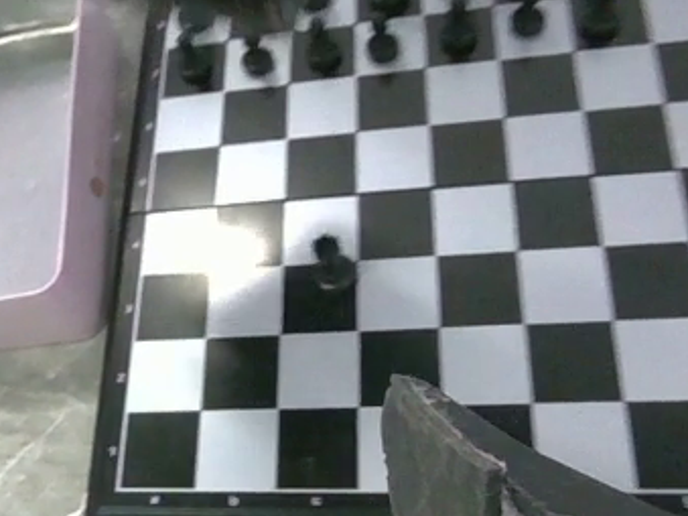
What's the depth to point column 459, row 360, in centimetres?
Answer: 34.6 centimetres
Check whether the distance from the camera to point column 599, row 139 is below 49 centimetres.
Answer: yes
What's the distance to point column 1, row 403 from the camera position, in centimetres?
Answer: 38.0 centimetres
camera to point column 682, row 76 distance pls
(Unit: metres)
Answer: 0.394 metres
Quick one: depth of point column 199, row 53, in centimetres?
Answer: 43.6 centimetres
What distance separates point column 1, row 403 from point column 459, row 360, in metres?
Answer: 0.203 metres
